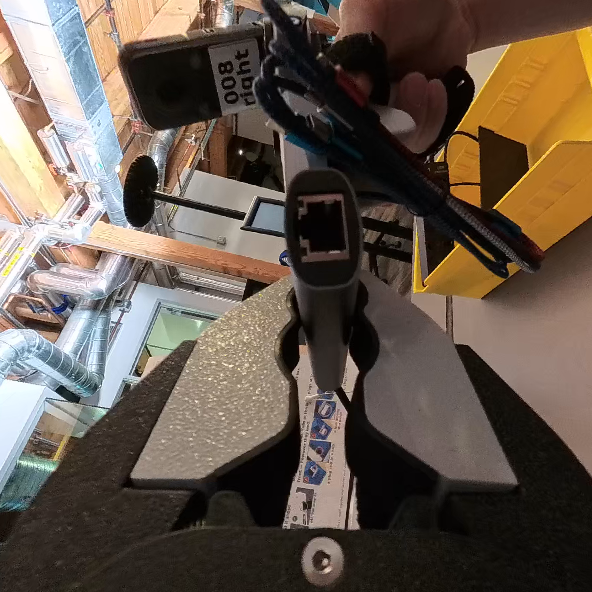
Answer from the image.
For my depth test, please say which of point x=98, y=240 and point x=116, y=466 is the farther object. Tell me briefly.
Point x=98, y=240 is farther.
Give me the depth of point x=386, y=491. A rough figure will do. Tell me briefly.
It's 7 cm away.
Calculate the distance from point x=386, y=491 to point x=116, y=466. A rough figure will do. Tell me briefly.
Roughly 5 cm in a straight line.
What is the depth value of point x=79, y=330? A rough figure will do. Tell me briefly.
Its depth is about 348 cm.
I want to know how far point x=517, y=107 is from the camera. A rough figure will do. Tell me briefly.
Roughly 46 cm.
If I'm looking through this camera, how far away is point x=126, y=442? A rough figure will do. Tell me briefly.
The depth is 7 cm.
Are the camera and point x=509, y=540 separated by more than 3 cm?
yes
